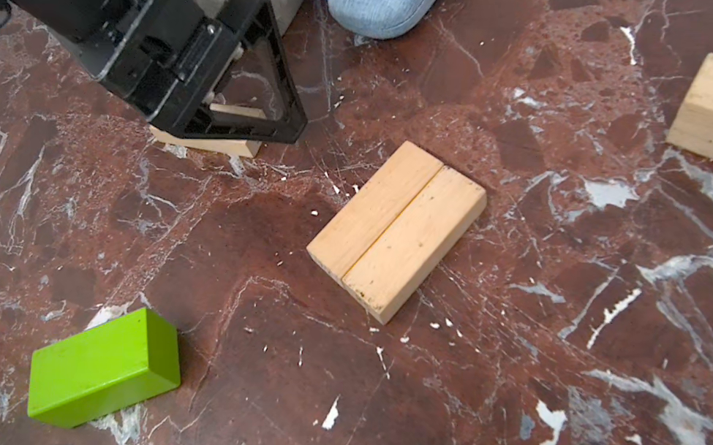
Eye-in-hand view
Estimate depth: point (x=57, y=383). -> 21.9 centimetres
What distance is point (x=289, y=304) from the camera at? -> 24.7 centimetres
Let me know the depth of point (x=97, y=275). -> 27.9 centimetres
